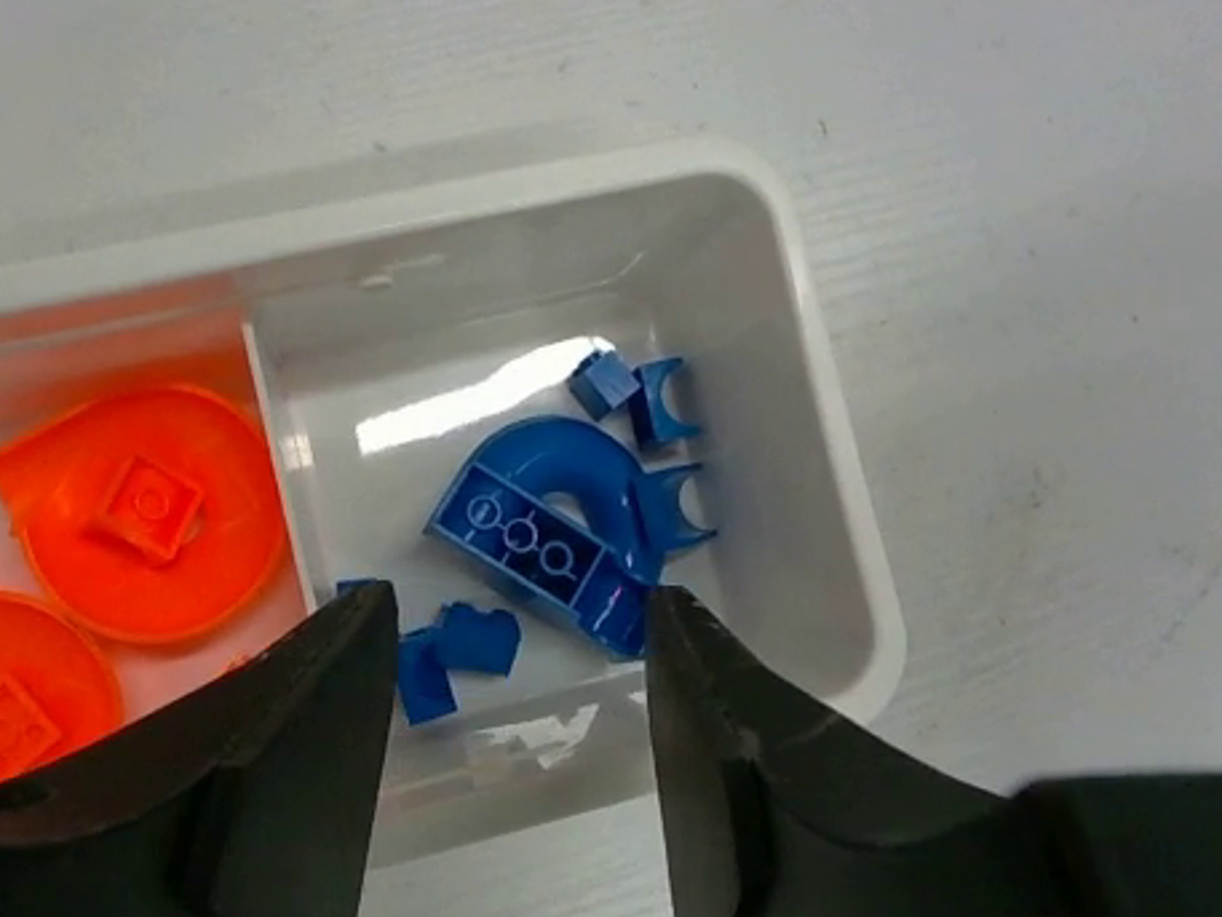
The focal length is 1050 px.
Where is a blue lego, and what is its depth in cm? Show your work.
Position in the image: (589, 573)
Edge pixels: (476, 452), (661, 564)
Size in the image = √((661 − 476)² + (564 − 452)²) = 216 px
Actual size ≈ 4.4 cm
Distance from the camera = focal length × actual size / size in the image = 1050 × 4.4 / 216 = 21.4 cm
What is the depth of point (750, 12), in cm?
23.8
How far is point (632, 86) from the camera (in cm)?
23.3
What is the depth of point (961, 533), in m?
0.236
